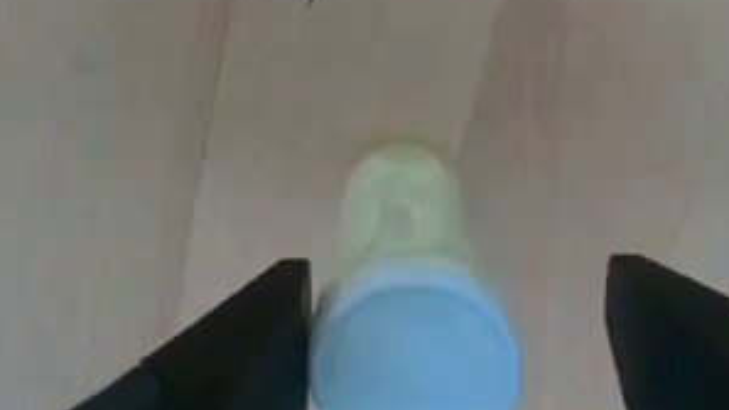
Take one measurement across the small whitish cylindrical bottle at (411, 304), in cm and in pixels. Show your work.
True size ≈ 2.2 cm
Edges: (312, 341), (482, 279)
Apparent size = sqrt((482 - 312)^2 + (341 - 279)^2) = 181 px
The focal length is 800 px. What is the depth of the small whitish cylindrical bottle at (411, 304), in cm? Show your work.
Distance from the camera = focal length * true size / apparent size = 800 * 2.2 / 181 = 9.7 cm
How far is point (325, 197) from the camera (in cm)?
15.5
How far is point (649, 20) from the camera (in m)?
0.143
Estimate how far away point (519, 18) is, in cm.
14.4
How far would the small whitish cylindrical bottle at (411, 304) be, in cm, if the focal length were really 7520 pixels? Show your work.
Distance from the camera = focal length * true size / apparent size = 7520 * 2.2 / 181 = 91.4 cm
